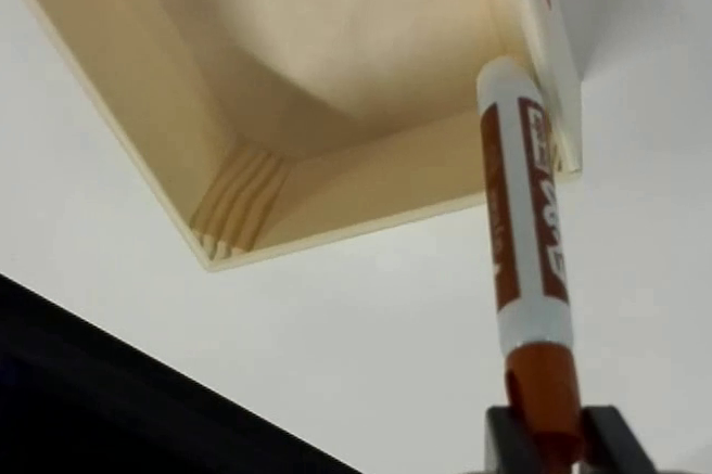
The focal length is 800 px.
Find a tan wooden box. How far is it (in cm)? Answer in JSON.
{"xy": [389, 180], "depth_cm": 26.7}
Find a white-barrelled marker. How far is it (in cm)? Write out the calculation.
Pixel: (523, 208)
Endpoints: (494, 272), (564, 265)
Apparent size = √((564 - 494)² + (272 - 265)²) = 70 px
Real size ≈ 1.6 cm
Distance from the camera = focal length × real size / apparent size = 800 × 1.6 / 70 = 18.3 cm
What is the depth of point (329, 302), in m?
0.37
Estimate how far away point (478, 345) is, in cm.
37.2
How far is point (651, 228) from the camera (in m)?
0.31
